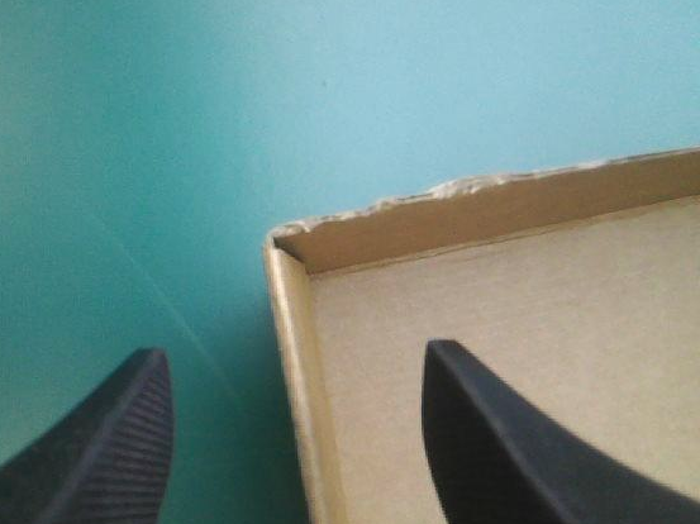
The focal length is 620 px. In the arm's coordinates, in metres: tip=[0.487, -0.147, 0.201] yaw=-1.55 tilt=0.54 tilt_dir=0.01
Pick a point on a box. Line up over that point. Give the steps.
Box: at (561, 274)
Spot straight below the gripper: (294, 364)
Gap right in the picture ≈ 0.089 m
Gap up in the picture ≈ 0.028 m
Picture right, in the arm's axes = (cos(yaw), sin(yaw)) = (cos(-1.55), sin(-1.55)) = (0.021, -1.000)
Picture up, in the arm's axes = (-sin(yaw), cos(yaw)) = (1.000, 0.021)
Move = gap right × picture right + gap up × picture up = 0.089 × (0.021, -1.000) + 0.028 × (1.000, 0.021) = (0.030, -0.088) m
New position = tip + move = (0.487, -0.147) + (0.030, -0.088) = (0.517, -0.235) m
Length of the move = √(0.030² + (-0.088)²) = 0.093 m
Lined up already (within 0.02 m)? 0.093 ≥ 0.02, so no
